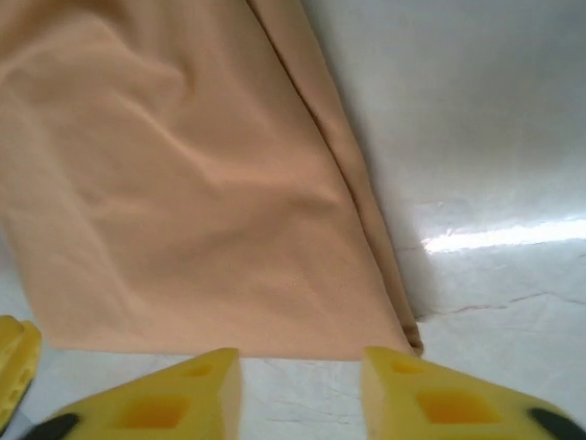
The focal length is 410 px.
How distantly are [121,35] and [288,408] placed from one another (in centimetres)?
19.3

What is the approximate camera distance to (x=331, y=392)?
0.636 feet

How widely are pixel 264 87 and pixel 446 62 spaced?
1.88 inches

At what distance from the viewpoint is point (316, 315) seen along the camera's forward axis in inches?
5.70

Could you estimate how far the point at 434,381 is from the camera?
0.238 ft

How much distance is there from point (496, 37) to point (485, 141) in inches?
0.97

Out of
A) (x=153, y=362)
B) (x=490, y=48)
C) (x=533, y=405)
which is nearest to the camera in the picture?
(x=533, y=405)

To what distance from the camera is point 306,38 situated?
4.20 inches

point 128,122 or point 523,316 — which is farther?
point 128,122

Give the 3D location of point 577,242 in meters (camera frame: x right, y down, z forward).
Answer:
(0.073, 0.006, 0.105)

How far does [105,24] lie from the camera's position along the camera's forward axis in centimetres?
12.2

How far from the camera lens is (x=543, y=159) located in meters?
0.098

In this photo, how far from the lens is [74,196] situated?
0.182 metres

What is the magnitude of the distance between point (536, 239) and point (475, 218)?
1.6 centimetres

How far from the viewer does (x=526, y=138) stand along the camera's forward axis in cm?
9.7

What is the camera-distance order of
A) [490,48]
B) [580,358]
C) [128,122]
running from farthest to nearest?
[128,122]
[580,358]
[490,48]

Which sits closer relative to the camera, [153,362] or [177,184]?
[177,184]

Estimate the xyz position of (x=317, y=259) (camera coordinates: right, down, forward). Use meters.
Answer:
(0.008, 0.013, 0.134)

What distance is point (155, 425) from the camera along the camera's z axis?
7.2cm

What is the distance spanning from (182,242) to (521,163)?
0.118 m

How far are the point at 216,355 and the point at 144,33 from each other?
0.095 metres

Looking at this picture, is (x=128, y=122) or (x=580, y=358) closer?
(x=580, y=358)

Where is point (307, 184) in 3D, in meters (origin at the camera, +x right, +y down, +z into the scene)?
(0.004, -0.011, 0.123)
